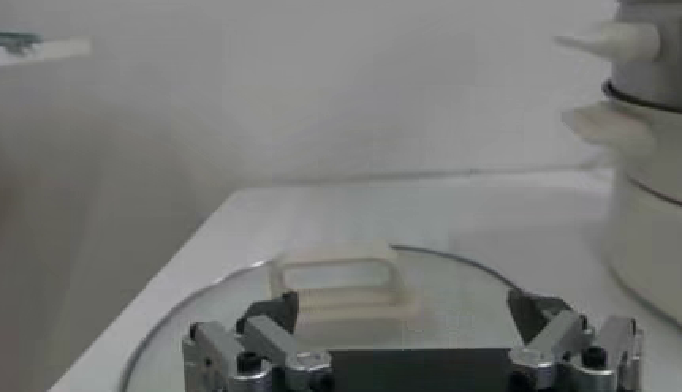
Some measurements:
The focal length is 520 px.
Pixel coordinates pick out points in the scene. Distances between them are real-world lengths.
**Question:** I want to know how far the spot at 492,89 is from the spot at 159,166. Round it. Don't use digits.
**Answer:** forty-seven centimetres

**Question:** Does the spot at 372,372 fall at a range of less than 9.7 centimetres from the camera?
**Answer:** no

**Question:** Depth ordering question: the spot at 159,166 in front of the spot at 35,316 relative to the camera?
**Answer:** yes

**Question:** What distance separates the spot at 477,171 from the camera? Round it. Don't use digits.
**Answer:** sixty-nine centimetres

